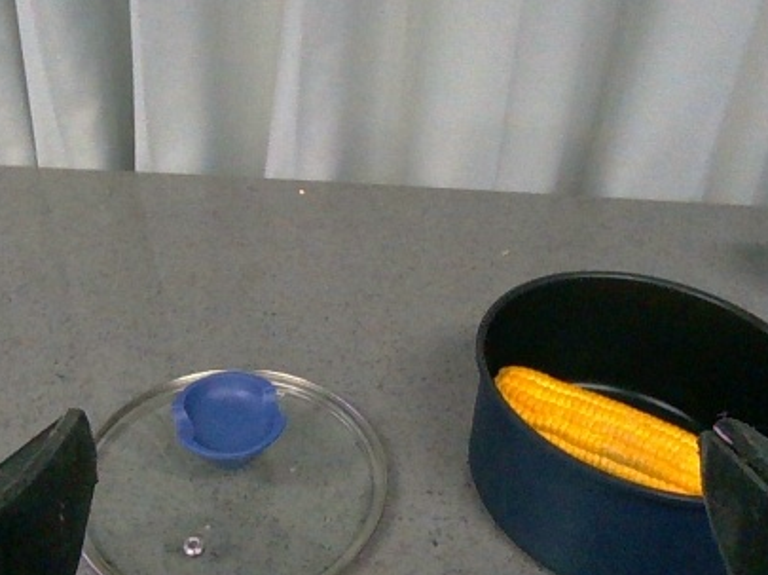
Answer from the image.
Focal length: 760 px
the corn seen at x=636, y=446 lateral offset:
right: 6 in
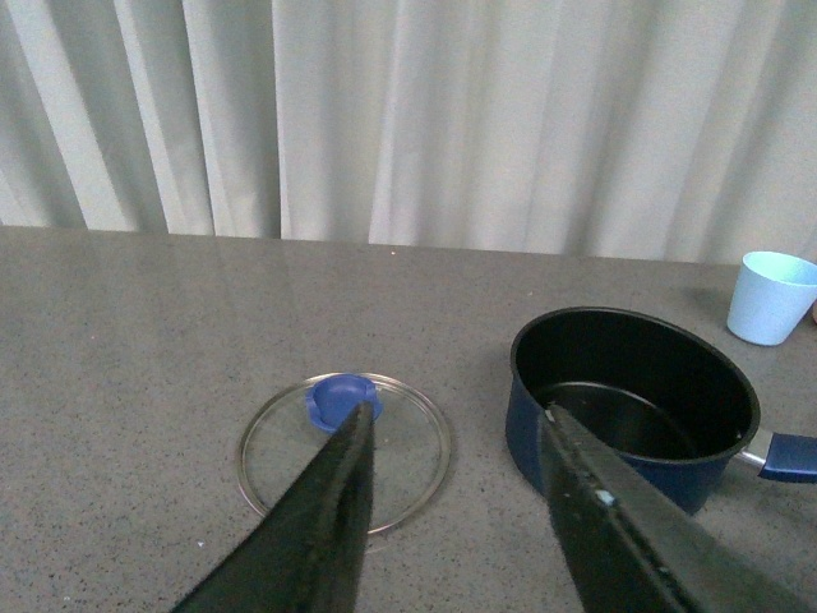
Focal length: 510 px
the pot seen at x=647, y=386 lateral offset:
right: 8 in
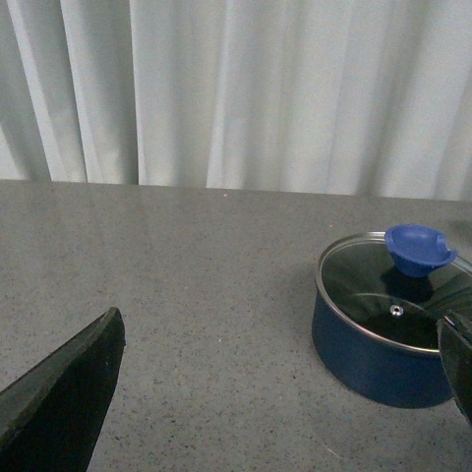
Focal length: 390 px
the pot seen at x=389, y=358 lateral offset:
right: 4 in
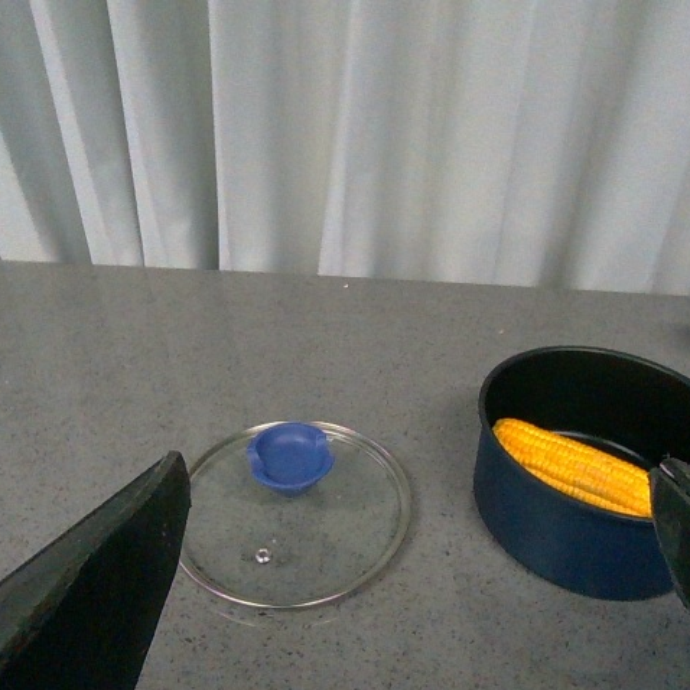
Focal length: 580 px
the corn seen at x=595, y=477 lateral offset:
right: 6 in
